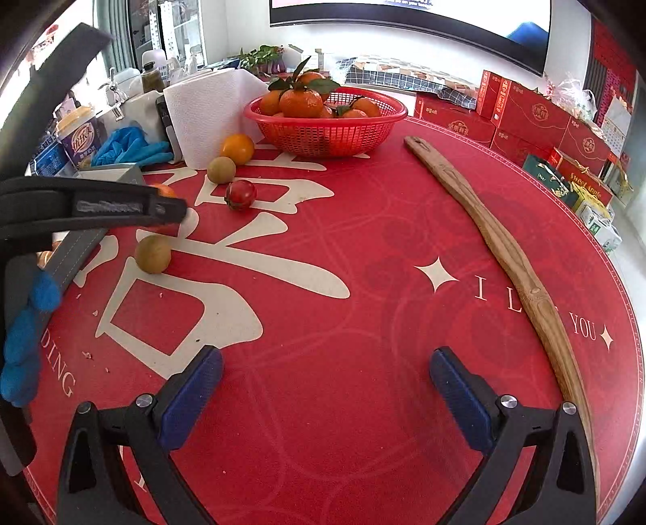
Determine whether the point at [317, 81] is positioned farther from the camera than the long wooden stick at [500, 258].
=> Yes
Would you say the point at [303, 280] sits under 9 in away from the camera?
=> Yes
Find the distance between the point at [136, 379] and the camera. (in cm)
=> 10.0
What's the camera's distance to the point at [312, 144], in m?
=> 0.198
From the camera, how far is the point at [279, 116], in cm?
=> 21.2
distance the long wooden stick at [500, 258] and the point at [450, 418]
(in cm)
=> 11.5
